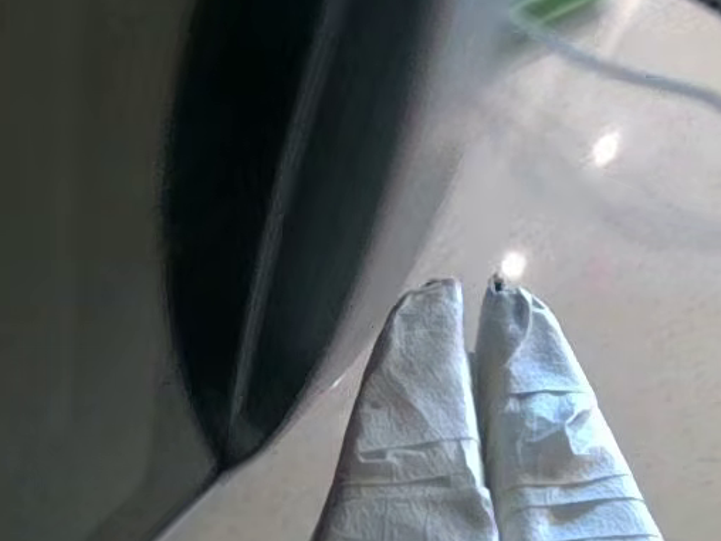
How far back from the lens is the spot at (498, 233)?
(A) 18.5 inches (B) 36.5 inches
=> (A) 18.5 inches
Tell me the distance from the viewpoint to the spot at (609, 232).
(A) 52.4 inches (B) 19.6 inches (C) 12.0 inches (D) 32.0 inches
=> (B) 19.6 inches
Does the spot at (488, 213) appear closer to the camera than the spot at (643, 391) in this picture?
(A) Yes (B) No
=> (B) No
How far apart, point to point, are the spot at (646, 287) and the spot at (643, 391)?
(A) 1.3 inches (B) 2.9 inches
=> (B) 2.9 inches
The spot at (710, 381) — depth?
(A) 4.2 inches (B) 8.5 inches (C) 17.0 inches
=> (C) 17.0 inches
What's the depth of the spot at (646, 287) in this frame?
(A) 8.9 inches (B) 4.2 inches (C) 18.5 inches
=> (C) 18.5 inches
